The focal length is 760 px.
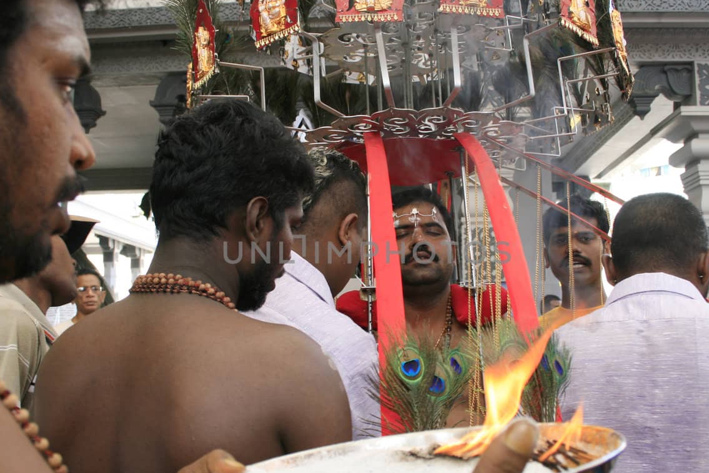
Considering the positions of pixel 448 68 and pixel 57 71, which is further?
pixel 448 68

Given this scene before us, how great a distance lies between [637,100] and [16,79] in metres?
6.49

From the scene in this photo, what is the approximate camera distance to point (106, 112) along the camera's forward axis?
8415 mm

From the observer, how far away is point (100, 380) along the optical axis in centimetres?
141

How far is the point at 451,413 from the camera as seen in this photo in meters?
1.67

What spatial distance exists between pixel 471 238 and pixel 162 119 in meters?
4.82

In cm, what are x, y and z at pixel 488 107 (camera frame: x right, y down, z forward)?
(48, -46, 271)

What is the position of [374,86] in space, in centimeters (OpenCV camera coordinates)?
(10, -76, 385)

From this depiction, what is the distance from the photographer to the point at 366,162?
2.56m

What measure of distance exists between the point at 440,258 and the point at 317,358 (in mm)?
1998

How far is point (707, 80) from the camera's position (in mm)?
6760

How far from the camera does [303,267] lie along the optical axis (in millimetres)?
2472

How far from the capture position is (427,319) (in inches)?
130

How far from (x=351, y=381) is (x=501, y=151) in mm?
1190

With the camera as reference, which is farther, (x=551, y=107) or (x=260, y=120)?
(x=551, y=107)

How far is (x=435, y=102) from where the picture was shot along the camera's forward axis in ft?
9.18

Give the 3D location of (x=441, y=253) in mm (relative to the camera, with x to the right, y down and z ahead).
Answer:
(381, 74, 3305)

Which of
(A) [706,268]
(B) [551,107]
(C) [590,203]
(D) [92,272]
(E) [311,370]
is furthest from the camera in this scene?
(D) [92,272]

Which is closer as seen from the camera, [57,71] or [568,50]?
[57,71]

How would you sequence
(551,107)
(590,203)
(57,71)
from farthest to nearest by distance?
(590,203) → (551,107) → (57,71)

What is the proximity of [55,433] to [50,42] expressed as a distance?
2.81ft

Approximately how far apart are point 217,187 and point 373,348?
795 millimetres

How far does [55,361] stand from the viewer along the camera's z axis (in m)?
1.50
